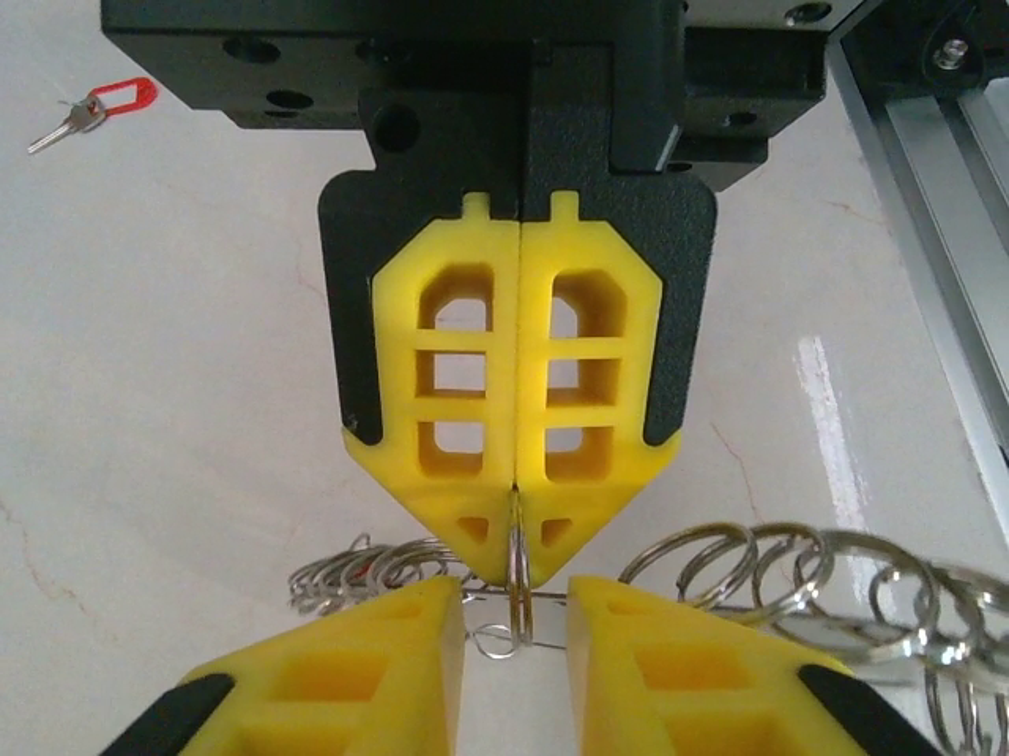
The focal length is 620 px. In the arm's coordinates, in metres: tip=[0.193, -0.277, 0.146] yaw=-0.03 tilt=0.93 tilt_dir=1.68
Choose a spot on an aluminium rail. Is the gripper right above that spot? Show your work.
Aluminium rail: at (946, 237)
Where the gripper would land: (587, 651)
Gap right in the image ~ 0.159 m
Gap up in the image ~ 0.156 m
Image right, in the arm's axes = (cos(yaw), sin(yaw)) = (cos(-0.03), sin(-0.03)) = (1.000, -0.030)
Image up, in the arm's axes = (-sin(yaw), cos(yaw)) = (0.030, 1.000)
Move = gap right * image right + gap up * image up = 0.159 * (1.000, -0.030) + 0.156 * (0.030, 1.000) = (0.164, 0.151) m
Goal = tip + move = (0.193, -0.277) + (0.164, 0.151) = (0.357, -0.126) m
Length of the move = sqrt(0.164**2 + 0.151**2) = 0.223 m
Lined up (within 0.02 m)? 0.223 >= 0.02, so no
